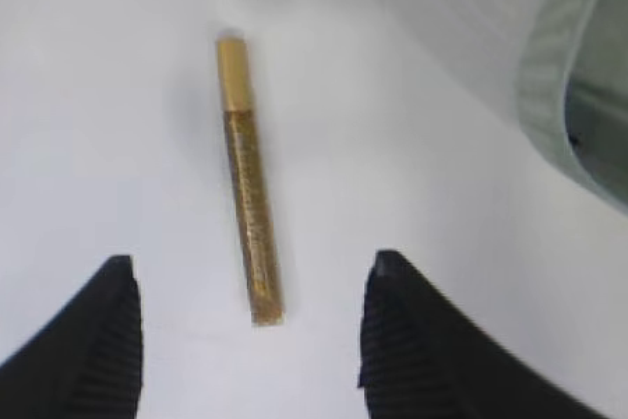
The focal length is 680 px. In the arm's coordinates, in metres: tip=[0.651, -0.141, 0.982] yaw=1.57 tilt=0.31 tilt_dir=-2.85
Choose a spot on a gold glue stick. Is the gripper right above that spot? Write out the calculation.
Gold glue stick: at (249, 189)
Going straight down, the gripper lands at: (278, 132)
Offset right in the image ~ -0.013 m
Offset up in the image ~ -0.023 m
Image right, in the arm's axes = (cos(yaw), sin(yaw)) = (cos(1.57), sin(1.57)) = (0.001, 1.000)
Image up, in the arm's axes = (-sin(yaw), cos(yaw)) = (-1.000, 0.001)
Move = offset right * image right + offset up * image up = -0.013 * (0.001, 1.000) + (-0.023) * (-1.000, 0.001) = (0.023, -0.013) m
Goal = tip + move = (0.651, -0.141) + (0.023, -0.013) = (0.674, -0.154) m
Distance to move = sqrt(0.023**2 + (-0.013)**2) = 0.026 m
Lined up (within 0.02 m)? 0.026 >= 0.02, so no
